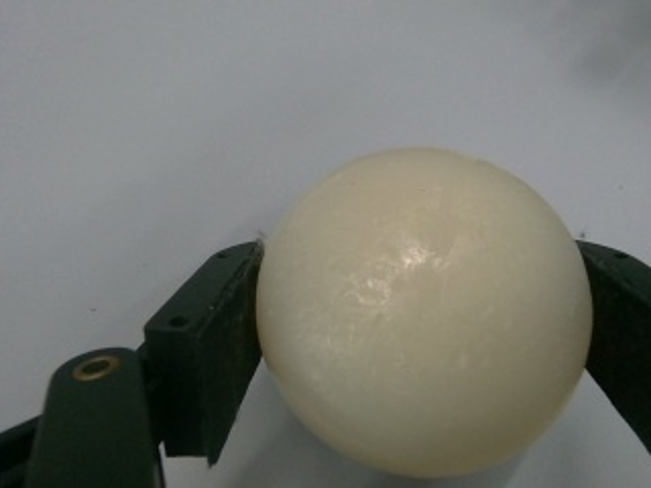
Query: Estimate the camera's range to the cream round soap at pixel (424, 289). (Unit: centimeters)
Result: The cream round soap at pixel (424, 289) sits about 7.2cm away.
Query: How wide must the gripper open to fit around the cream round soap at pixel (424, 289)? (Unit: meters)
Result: About 0.060m.
